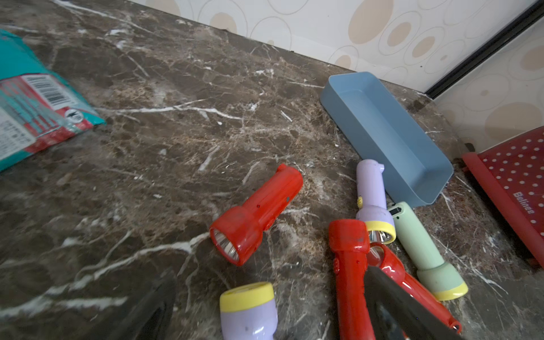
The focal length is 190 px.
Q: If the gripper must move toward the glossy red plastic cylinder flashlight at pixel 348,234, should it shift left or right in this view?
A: right
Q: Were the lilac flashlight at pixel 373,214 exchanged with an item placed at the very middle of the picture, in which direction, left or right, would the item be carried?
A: right
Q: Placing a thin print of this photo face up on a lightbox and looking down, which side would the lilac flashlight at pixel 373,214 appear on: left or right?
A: right
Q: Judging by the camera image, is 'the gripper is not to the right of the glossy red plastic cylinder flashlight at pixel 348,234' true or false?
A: true
